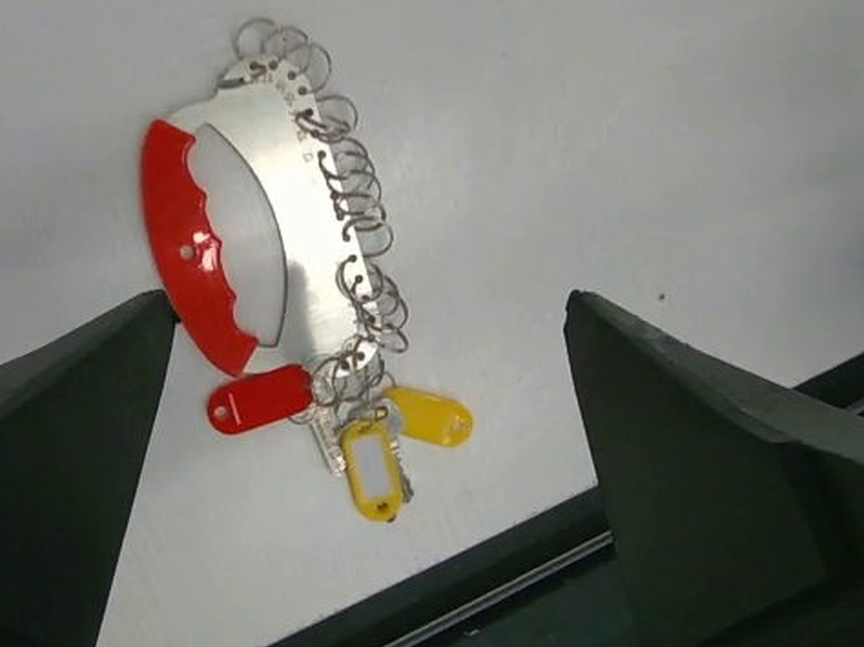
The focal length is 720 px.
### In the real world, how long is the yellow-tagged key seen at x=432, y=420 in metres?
0.037

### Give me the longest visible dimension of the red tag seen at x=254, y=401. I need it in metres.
0.047

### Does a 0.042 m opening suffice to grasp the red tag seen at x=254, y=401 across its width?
Yes.

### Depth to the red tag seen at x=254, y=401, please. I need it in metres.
0.317

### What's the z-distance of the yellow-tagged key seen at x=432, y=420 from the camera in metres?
0.340

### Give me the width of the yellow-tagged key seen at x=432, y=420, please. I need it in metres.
0.022

